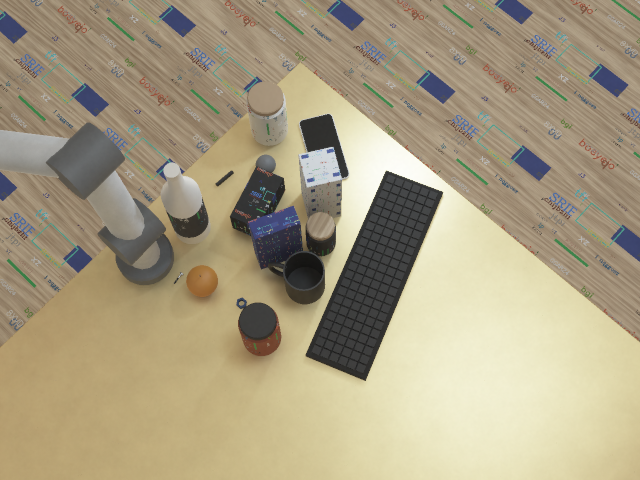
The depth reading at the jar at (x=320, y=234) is 6.8 feet.
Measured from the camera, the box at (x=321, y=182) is 6.6 feet away.
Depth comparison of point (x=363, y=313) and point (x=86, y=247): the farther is point (x=86, y=247).
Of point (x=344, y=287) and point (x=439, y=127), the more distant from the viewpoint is point (x=439, y=127).
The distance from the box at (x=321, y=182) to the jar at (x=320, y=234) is 0.4 feet.
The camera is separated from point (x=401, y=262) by 7.1 feet.
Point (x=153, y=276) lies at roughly 7.0 feet from the camera.
